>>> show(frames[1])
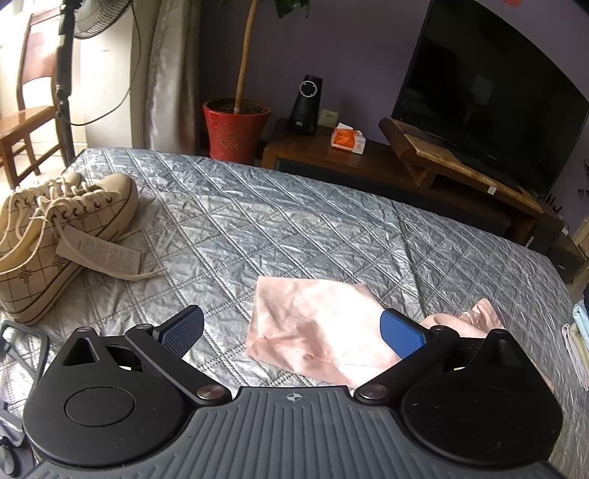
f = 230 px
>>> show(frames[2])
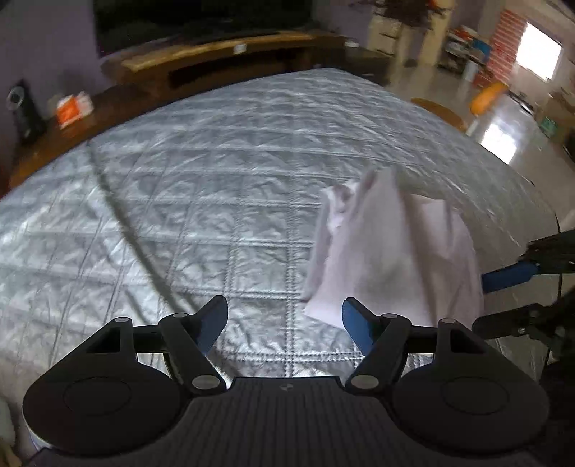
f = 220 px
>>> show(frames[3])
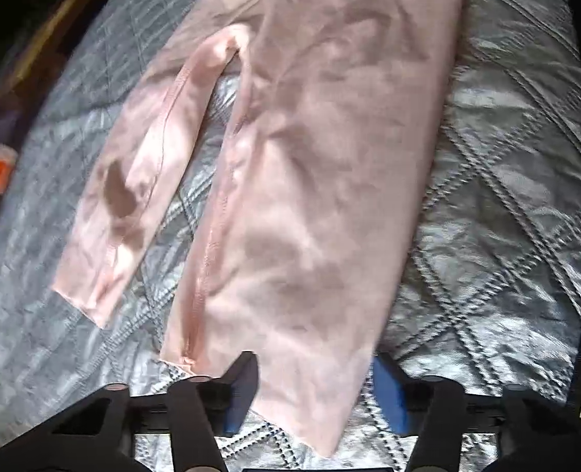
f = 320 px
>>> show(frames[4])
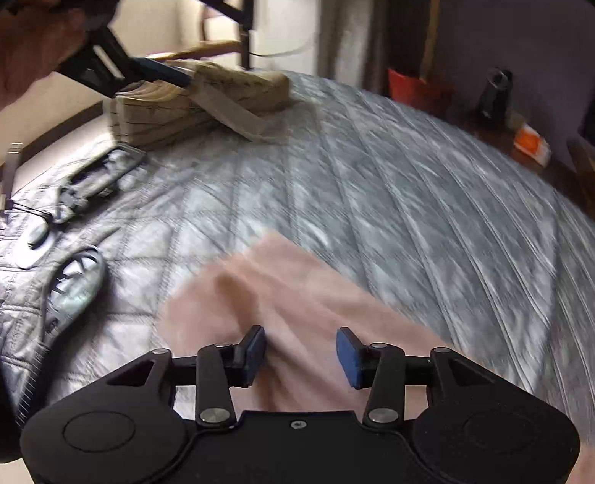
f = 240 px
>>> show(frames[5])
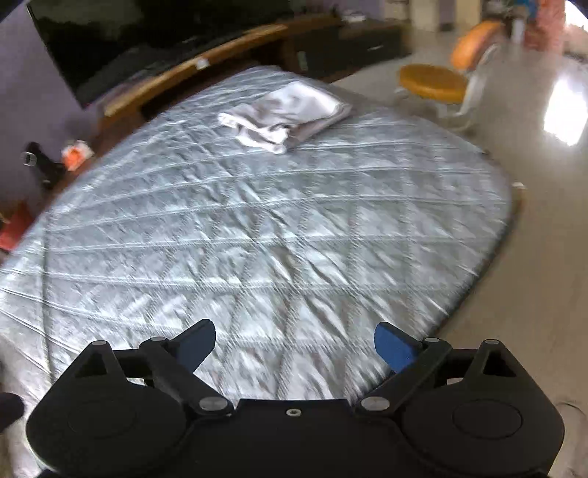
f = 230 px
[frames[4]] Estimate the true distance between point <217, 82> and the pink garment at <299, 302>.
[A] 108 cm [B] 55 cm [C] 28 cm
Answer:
C
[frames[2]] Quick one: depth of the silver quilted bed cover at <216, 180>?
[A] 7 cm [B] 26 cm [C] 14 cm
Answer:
B
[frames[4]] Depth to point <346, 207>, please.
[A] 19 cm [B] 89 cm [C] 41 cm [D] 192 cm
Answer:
A
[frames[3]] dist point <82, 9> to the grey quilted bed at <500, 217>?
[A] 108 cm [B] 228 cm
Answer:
A
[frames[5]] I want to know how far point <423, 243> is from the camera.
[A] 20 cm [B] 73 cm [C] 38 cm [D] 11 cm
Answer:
A
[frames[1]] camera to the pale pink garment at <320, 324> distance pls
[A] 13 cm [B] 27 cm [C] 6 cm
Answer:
B
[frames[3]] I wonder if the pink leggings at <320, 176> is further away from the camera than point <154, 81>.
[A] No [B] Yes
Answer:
A
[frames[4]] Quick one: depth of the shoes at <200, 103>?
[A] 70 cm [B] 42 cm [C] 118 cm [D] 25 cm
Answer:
D
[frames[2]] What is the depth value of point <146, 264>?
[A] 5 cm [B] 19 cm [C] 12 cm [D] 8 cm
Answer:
B
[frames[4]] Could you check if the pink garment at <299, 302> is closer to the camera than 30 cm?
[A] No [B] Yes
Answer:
B
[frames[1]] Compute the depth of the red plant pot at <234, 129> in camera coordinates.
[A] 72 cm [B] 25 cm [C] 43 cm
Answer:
A
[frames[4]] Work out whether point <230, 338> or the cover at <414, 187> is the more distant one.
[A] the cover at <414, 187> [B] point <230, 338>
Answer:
A
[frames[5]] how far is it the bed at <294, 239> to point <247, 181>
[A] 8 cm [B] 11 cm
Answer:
B
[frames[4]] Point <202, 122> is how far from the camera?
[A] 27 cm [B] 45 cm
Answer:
A
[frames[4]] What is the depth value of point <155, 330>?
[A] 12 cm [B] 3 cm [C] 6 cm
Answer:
A
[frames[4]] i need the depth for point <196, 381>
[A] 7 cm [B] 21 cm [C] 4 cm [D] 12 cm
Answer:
A
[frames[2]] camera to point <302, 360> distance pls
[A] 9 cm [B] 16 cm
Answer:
B
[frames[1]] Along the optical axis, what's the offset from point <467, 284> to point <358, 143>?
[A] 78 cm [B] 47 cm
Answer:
B
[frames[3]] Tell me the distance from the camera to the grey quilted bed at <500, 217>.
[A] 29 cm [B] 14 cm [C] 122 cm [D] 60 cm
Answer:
B
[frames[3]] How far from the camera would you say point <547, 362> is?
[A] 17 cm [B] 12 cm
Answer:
B
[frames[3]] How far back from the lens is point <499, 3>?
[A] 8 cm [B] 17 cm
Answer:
B
